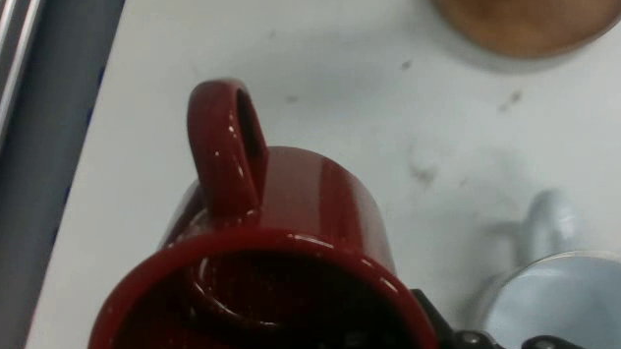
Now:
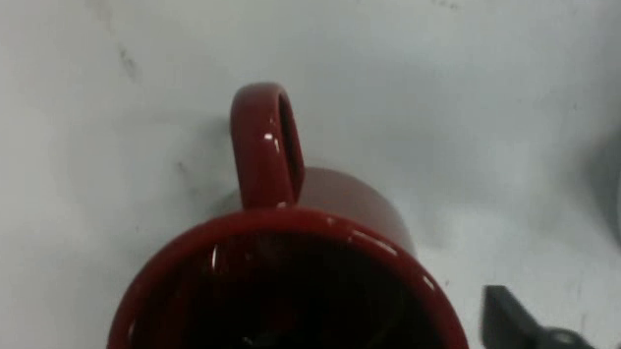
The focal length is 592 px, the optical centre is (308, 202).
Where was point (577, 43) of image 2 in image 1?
[455, 235]
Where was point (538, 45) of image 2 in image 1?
[436, 233]
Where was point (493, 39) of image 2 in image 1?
[414, 226]
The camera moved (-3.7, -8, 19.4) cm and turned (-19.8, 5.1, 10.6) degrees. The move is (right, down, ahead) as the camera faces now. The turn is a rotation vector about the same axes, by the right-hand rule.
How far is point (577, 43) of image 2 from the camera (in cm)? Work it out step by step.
Match in image 1: (455, 235)
Lens distortion: small
Corrected for the turn = (455, 235) rotated by (19.8, -5.1, -10.6) degrees = (390, 4)
Parallax in x = 390 - 577 = -187 px
Pixels from centre = 390 - 308 = 82 px
Depth = (focal length * move right - pixels from centre * move ahead) / parallax = (592 * (-3.7) - 82 * 19.4) / (-187) = (-2190.4 - 1590.8) / (-187) = -3781.2 / (-187) = 20.2 cm
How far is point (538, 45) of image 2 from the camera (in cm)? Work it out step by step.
Match in image 1: (436, 233)
Lens distortion: small
Corrected for the turn = (436, 233) rotated by (19.8, -5.1, -10.6) degrees = (371, 5)
Parallax in x = 371 - 538 = -167 px
Pixels from centre = 371 - 308 = 63 px
Depth = (focal length * move right - pixels from centre * move ahead) / parallax = (592 * (-3.7) - 63 * 19.4) / (-167) = (-2190.4 - 1222.2) / (-167) = -3412.6 / (-167) = 20.4 cm
